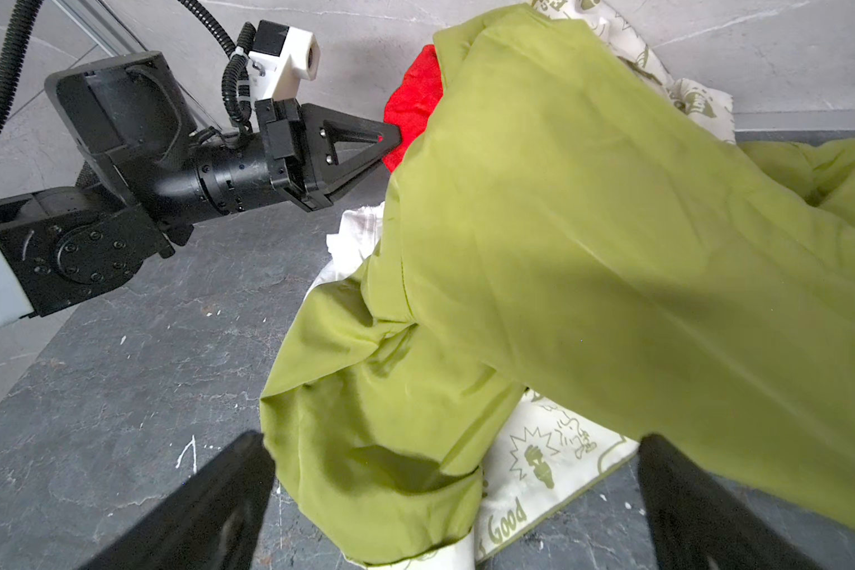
tool-frame up/down offset to the printed cream cloth at (x=560, y=0): 109 mm up
the printed cream cloth at (x=560, y=0) forward distance from tips along the gripper's pointing direction: 280 mm
left or right from the fingertips to the large olive-green cloth at (x=739, y=300): right
the printed cream cloth at (x=560, y=0) offset left or right of the fingertips: 88 mm to the right
